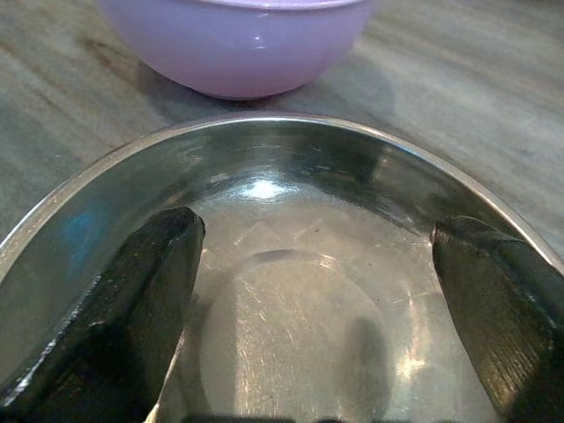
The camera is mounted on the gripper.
<question>Guess how far the surface at (233, 279) is from the lens.</question>
<answer>around 0.12 m</answer>
<question>Please tell me whether the surface at (485, 89) or the surface at (476, 216) is farther from the camera.</question>
<answer>the surface at (485, 89)</answer>
<question>Tell me the distance from the viewpoint to the surface at (332, 283).</question>
<answer>around 0.13 m</answer>
